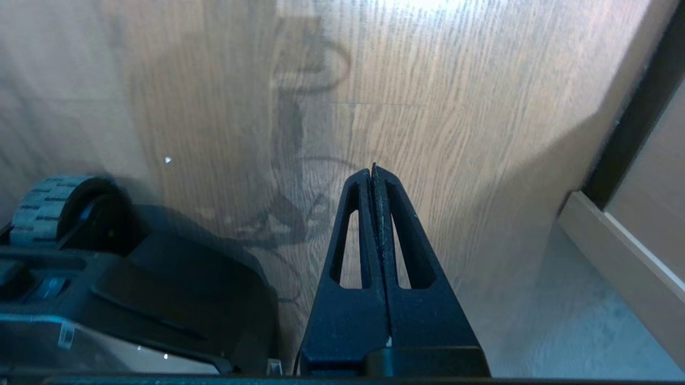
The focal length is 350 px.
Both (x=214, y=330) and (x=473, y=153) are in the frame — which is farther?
(x=473, y=153)

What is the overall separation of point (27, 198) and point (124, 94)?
16.2cm

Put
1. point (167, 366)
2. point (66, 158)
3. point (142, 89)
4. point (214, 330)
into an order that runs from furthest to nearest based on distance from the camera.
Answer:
1. point (66, 158)
2. point (142, 89)
3. point (214, 330)
4. point (167, 366)

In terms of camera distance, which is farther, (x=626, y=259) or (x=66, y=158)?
(x=66, y=158)

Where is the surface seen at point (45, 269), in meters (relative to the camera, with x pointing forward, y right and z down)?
(0.332, -0.289, 0.080)

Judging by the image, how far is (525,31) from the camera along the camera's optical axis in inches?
15.50

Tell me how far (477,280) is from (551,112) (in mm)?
316

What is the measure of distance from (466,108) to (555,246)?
1.038 ft

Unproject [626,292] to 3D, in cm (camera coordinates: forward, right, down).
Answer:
(40.4, 33.7, 12.5)

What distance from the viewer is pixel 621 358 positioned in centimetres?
76.8

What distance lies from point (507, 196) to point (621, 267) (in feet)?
0.533

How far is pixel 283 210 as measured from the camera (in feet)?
1.711

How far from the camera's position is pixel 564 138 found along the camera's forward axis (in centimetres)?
47.0

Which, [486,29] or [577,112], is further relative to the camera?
[577,112]

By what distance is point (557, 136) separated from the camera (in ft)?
1.536

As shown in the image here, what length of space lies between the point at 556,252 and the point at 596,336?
0.982 ft

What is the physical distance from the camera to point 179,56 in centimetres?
40.1

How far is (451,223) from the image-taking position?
0.542 metres

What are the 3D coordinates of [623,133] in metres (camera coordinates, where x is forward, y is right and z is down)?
(0.443, 0.365, -0.070)

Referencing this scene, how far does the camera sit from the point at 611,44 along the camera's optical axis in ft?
1.326

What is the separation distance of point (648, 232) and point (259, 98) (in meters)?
0.490

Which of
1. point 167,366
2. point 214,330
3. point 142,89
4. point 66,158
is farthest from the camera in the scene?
point 66,158

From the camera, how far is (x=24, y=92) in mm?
422
